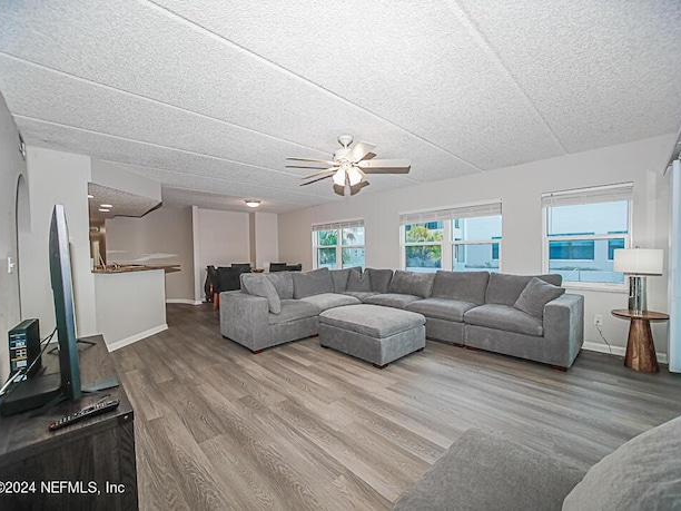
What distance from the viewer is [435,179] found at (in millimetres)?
4937

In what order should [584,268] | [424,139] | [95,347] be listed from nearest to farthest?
[95,347]
[424,139]
[584,268]

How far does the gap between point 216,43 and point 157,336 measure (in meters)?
4.38

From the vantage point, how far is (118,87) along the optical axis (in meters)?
2.07

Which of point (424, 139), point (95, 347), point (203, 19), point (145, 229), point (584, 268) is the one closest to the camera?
point (203, 19)

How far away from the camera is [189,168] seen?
406 centimetres

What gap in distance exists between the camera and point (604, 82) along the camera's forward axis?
206cm

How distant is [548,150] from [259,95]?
339cm

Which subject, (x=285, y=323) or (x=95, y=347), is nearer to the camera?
(x=95, y=347)

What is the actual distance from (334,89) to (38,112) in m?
2.41

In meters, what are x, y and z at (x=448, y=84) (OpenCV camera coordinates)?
(0.76, -1.20, 2.06)

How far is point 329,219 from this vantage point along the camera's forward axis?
7.14m

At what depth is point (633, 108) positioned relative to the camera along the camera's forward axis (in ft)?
8.07

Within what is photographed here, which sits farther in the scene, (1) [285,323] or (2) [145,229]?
(2) [145,229]

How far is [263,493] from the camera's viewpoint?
5.23ft

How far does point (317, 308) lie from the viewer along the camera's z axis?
449cm

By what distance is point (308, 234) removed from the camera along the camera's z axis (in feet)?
25.7

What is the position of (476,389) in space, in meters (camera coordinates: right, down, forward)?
(1.25, 1.23, 2.68)

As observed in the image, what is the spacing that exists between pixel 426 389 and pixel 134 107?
3420 millimetres

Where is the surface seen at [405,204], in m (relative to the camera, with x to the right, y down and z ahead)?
(1.23, -0.96, 5.53)

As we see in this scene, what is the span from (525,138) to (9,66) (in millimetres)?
4194

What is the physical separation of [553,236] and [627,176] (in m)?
0.98

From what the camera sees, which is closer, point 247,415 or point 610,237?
point 247,415
